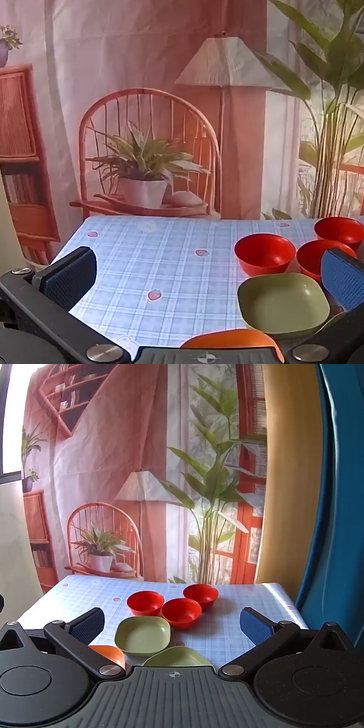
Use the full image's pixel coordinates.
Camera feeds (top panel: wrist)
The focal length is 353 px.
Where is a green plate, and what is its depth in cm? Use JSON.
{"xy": [282, 303], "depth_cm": 54.2}
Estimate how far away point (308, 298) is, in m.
0.542
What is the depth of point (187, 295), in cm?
57.6
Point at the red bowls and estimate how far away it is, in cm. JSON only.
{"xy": [264, 253], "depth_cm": 65.9}
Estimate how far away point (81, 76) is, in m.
0.831
